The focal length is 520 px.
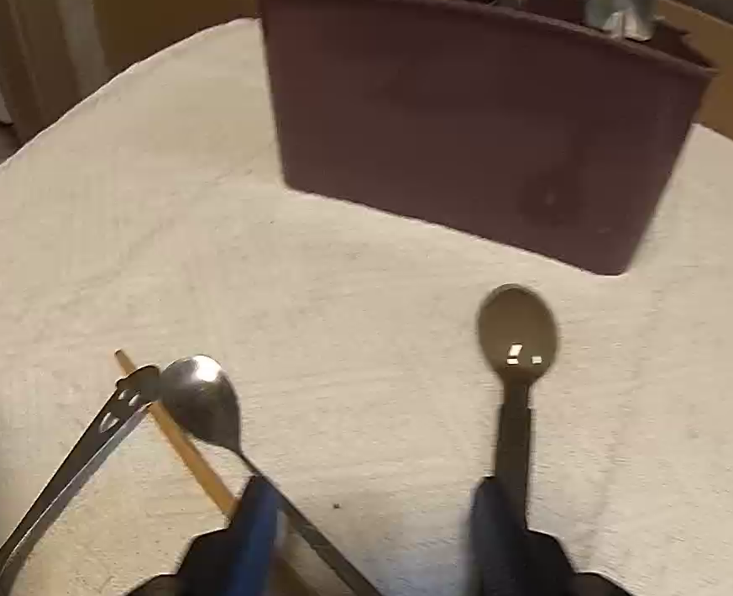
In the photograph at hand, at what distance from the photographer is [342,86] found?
20.5cm

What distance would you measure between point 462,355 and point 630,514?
8.2 cm

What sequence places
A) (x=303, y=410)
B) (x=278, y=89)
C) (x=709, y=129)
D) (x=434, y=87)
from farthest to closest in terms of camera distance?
(x=709, y=129) → (x=278, y=89) → (x=434, y=87) → (x=303, y=410)

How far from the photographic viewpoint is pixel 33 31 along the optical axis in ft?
1.782

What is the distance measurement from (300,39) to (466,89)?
7.1cm

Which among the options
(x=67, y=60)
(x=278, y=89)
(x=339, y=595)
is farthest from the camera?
(x=67, y=60)

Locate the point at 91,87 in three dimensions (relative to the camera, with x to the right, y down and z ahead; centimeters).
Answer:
(-42.6, -34.1, 68.0)

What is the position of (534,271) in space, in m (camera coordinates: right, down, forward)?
(0.072, -0.012, 0.215)

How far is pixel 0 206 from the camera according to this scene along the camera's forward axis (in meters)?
0.267

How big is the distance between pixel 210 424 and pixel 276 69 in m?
0.151

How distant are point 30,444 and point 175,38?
0.602 m

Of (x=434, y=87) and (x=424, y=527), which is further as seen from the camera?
(x=434, y=87)

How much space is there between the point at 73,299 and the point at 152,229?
53 millimetres

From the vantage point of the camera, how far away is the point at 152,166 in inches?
11.05

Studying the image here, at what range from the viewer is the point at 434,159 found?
0.212 m

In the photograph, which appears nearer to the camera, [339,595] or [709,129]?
[339,595]

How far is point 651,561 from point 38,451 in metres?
0.211

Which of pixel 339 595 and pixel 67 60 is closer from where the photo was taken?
pixel 339 595

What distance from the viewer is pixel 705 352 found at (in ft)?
0.601

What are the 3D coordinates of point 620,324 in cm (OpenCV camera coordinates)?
(10.4, 0.9, 19.4)

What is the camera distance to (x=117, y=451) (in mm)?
155

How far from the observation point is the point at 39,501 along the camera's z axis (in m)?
0.140

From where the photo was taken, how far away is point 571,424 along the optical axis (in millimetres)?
162
